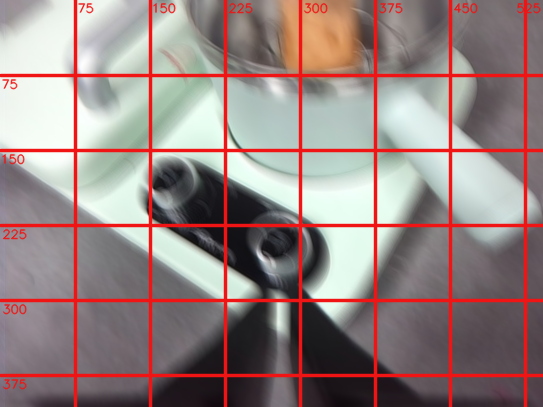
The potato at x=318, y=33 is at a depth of 220 millimeters.
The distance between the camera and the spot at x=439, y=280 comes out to 274 millimeters.
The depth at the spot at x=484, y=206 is 169 millimeters.
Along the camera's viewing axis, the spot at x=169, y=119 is 300 millimeters out.
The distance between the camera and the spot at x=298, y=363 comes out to 94 millimeters.
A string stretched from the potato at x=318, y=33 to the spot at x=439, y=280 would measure 186 millimeters.
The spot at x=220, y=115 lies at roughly 299 millimeters from the camera.
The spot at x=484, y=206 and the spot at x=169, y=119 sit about 229 millimeters from each other.
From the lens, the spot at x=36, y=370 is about 273 millimeters away.
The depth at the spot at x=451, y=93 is 280 millimeters.
